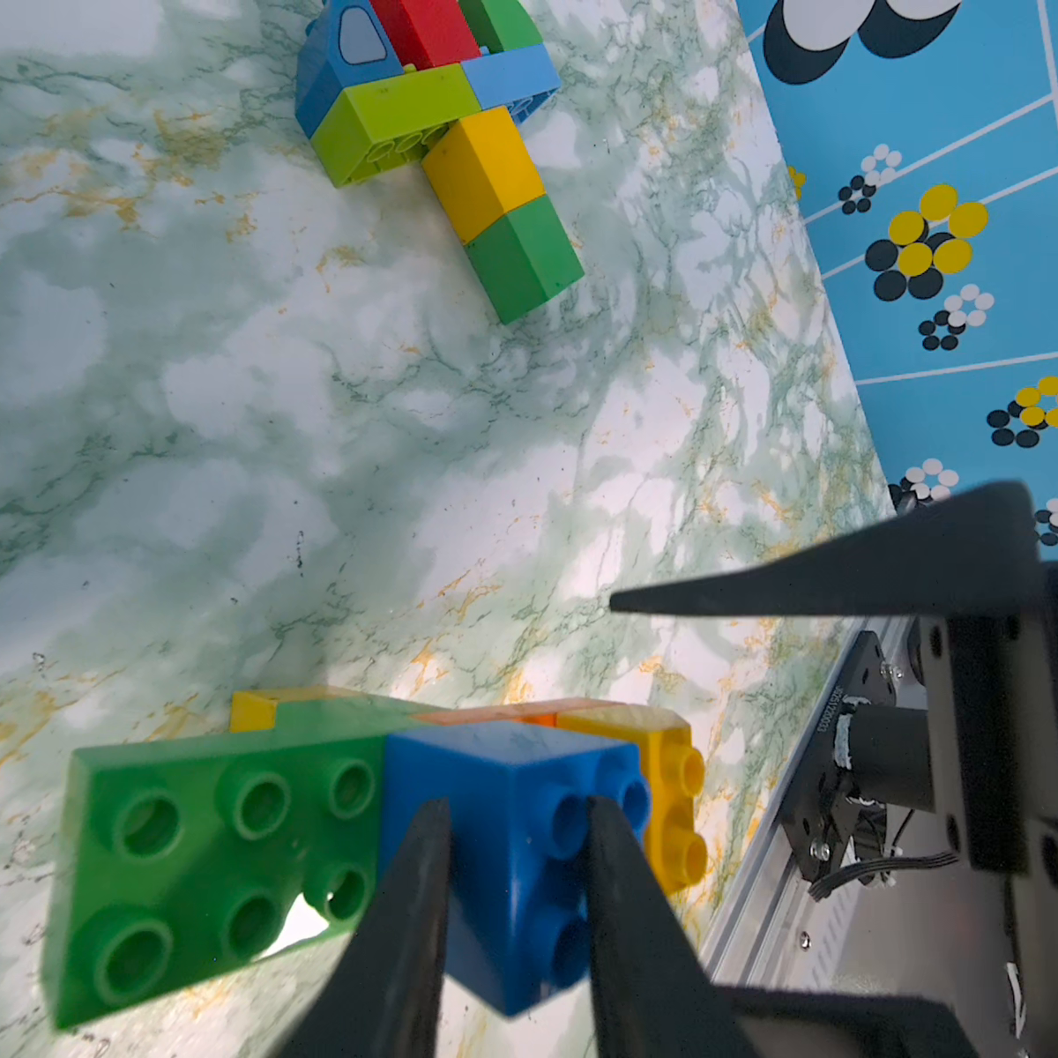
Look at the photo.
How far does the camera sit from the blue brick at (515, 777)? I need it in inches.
3.4 in
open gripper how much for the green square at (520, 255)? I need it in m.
0.043 m
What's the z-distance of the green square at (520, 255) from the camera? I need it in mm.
257 mm
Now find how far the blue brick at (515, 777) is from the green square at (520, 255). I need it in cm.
21.9 cm
